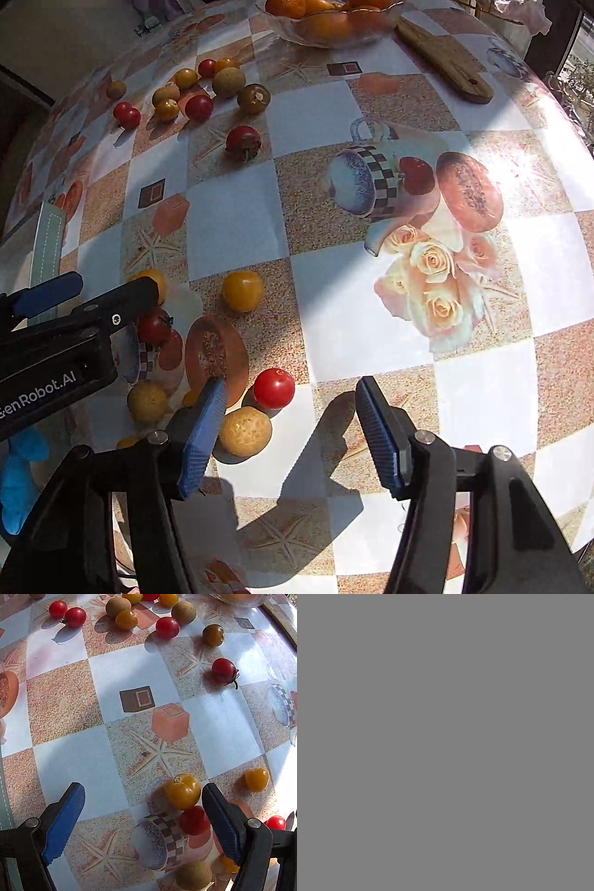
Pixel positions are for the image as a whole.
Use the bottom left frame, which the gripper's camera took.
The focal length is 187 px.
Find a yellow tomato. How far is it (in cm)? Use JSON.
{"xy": [182, 791], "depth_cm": 11.5}
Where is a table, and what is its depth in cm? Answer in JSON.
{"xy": [92, 758], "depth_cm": 13.5}
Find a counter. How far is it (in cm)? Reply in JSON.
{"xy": [110, 673], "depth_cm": 15.2}
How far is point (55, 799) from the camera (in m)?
0.13
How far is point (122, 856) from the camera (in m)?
0.12
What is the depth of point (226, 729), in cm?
14.5
